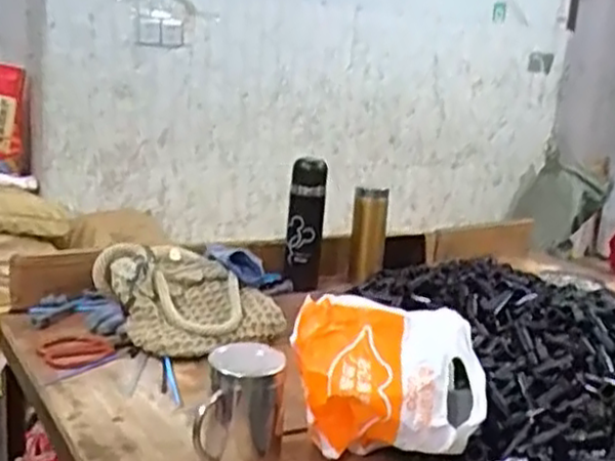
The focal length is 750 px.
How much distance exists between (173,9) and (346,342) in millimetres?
1969

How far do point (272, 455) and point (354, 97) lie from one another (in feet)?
7.453

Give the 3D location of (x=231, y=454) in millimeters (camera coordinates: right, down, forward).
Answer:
(-78, 228, 763)

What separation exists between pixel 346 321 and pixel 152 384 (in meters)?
0.284

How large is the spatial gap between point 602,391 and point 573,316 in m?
0.210

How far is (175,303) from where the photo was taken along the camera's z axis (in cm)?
107.7

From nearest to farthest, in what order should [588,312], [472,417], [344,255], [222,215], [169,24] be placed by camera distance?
[472,417] → [588,312] → [344,255] → [169,24] → [222,215]

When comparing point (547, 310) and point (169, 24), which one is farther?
point (169, 24)

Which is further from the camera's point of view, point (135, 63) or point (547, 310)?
point (135, 63)

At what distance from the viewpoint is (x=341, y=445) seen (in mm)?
768

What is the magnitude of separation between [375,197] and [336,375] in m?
0.599

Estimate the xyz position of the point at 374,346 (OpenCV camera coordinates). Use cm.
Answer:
(7.0, 12.2, 78.3)

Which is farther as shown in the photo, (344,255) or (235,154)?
(235,154)

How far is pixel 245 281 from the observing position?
1.114m

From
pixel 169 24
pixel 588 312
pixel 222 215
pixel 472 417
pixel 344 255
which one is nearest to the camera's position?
pixel 472 417

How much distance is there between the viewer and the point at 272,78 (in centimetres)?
280.3

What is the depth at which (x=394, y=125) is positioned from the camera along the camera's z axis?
9.682ft

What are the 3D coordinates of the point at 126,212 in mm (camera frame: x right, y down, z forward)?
(-623, -62, 2578)

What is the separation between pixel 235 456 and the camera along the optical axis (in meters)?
0.763

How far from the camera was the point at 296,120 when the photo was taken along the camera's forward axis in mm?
2681

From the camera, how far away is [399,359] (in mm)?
766

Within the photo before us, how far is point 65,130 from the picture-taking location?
2.449m

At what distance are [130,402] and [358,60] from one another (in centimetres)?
225.7
